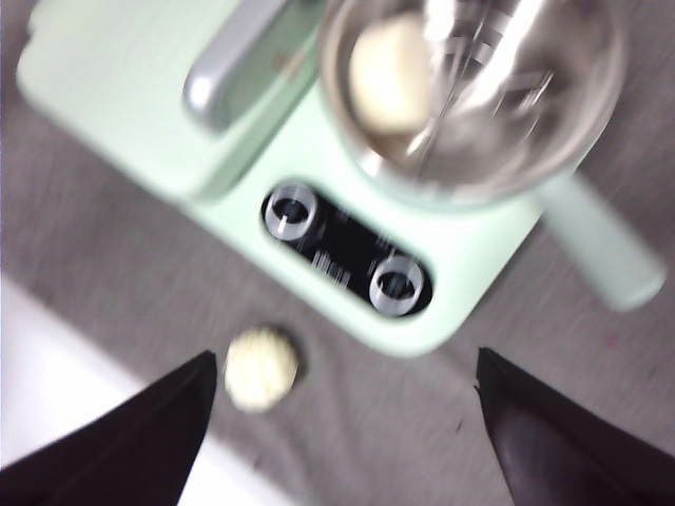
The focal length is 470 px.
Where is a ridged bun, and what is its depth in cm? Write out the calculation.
Position in the image: (262, 367)
Edges: (226, 370), (297, 370)
Size in the image = 297 - 226 = 71 px
Physical size ≈ 5.3 cm
Distance = focal length × physical size / size in the image = 470 × 5.3 / 71 = 35.1 cm
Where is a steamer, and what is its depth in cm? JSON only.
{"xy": [480, 158], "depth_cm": 27.0}
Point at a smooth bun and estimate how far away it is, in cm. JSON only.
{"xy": [390, 74], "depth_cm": 26.1}
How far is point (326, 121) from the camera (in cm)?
33.4
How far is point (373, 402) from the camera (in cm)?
36.9
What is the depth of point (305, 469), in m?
0.370
